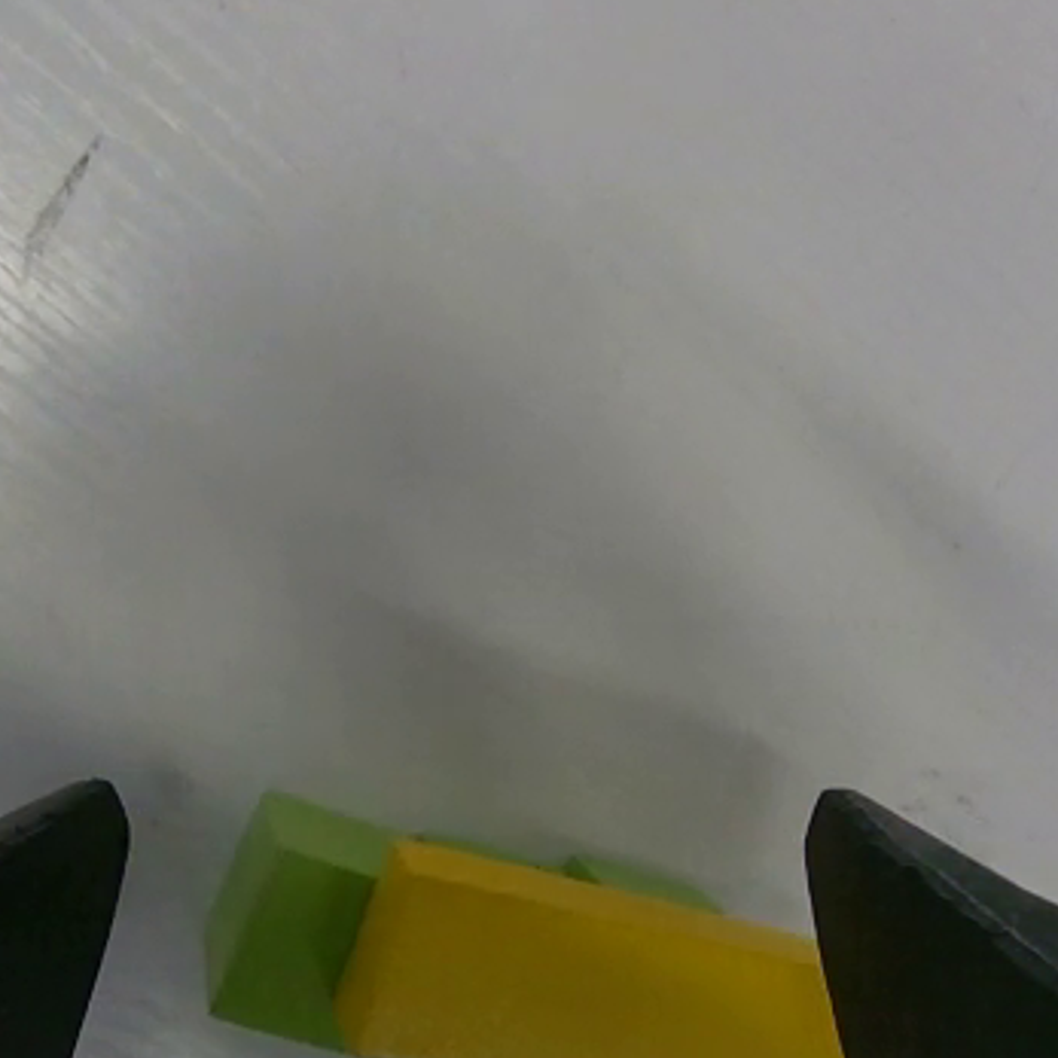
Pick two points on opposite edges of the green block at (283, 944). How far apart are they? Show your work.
Real size ≈ 3.2 cm
Opposite edges: (264, 1030), (316, 807)
Size in the image = √((316 - 264)² + (1030 - 807)²) = 229 px
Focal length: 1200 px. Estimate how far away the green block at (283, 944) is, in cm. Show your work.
Depth = focal length × real size / size in the image = 1200 × 3.2 / 229 = 16.8 cm
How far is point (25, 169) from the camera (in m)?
0.151
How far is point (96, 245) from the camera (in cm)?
15.5
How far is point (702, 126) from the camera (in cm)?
17.4
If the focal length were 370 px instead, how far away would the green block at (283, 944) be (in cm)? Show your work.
Depth = focal length × real size / size in the image = 370 × 3.2 / 229 = 5.2 cm
